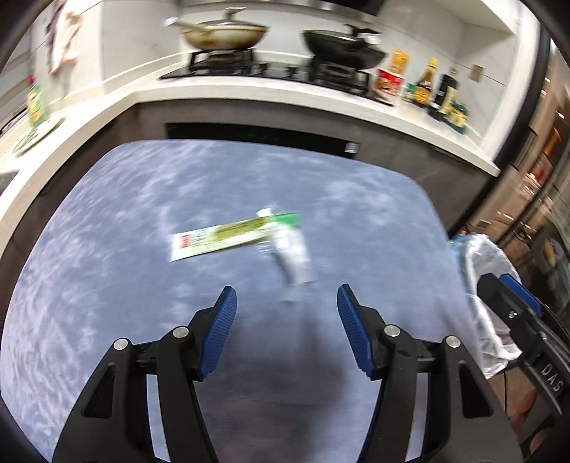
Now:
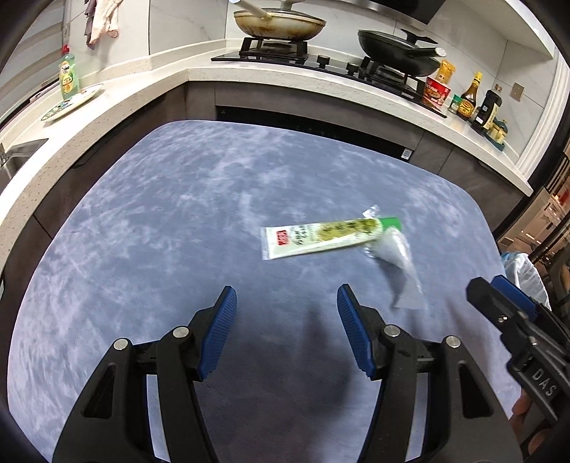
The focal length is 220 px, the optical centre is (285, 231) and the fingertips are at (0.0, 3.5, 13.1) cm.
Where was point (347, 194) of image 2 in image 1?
[258, 195]
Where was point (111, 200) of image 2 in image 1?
[68, 222]
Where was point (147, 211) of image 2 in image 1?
[93, 229]
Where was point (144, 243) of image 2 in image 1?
[89, 255]
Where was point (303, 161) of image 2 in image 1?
[221, 169]
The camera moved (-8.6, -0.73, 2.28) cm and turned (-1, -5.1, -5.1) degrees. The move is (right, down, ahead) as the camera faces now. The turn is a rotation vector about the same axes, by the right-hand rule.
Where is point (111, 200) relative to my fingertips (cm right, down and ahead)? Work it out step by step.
Same point in image 1: (68, 222)
Lens distortion: too large to triangulate
Depth by eye ≈ 22.0 cm
Right of the camera ≈ -23.0 cm
Down from the camera ≈ -4.1 cm
Offset = (right, down, depth) − fingertips = (-23.0, -4.1, 22.0) − (0.0, 3.5, 13.1) = (-23.0, -7.6, 8.9) cm
Is that point where the fingertips would close? no
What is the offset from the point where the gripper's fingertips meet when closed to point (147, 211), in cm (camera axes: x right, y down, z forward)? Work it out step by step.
Same point in image 1: (93, 229)
Lens distortion: too large to triangulate
Depth by eye ≈ 21.5 cm
Right of the camera ≈ -15.8 cm
Down from the camera ≈ -2.3 cm
Offset = (right, down, depth) − fingertips = (-15.8, -2.3, 21.5) − (0.0, 3.5, 13.1) = (-15.8, -5.8, 8.4) cm
Is that point where the fingertips would close? no
